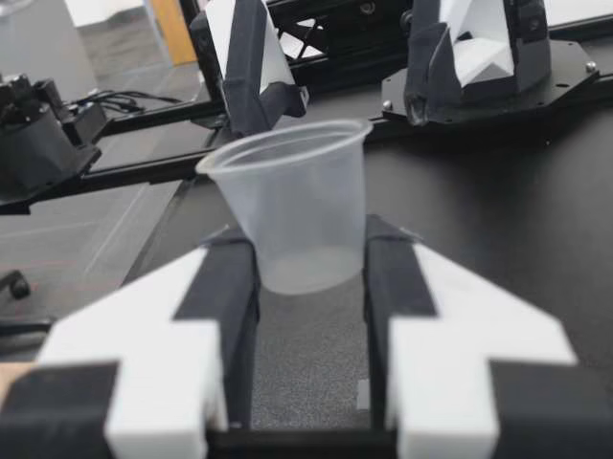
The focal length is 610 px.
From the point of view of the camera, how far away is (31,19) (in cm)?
297.2

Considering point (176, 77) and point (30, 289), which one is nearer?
point (30, 289)

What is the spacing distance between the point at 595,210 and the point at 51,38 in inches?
130.78

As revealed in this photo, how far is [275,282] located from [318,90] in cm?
72.3

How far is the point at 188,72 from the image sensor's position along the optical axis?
3878mm

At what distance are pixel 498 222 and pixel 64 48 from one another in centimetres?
340.0

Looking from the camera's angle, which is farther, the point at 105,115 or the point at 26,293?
the point at 26,293

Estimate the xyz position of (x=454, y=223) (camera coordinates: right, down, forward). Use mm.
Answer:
(115, -11, 466)

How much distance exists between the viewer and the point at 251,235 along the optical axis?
10.5cm

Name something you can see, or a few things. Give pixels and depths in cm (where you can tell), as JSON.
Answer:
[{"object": "orange panel", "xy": [171, 30], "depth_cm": 413.1}, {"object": "clear plastic cup", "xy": [286, 186]}]

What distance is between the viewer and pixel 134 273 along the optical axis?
1.730ft

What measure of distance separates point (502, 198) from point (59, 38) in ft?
10.96

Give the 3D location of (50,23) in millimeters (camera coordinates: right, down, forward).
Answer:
(-1333, -1132, 3203)

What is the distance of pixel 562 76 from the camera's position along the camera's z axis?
0.57 meters

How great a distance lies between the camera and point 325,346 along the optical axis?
0.38 metres

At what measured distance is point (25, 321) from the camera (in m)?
1.71

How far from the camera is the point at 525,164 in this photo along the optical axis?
0.52 meters

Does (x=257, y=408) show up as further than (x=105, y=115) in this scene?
No
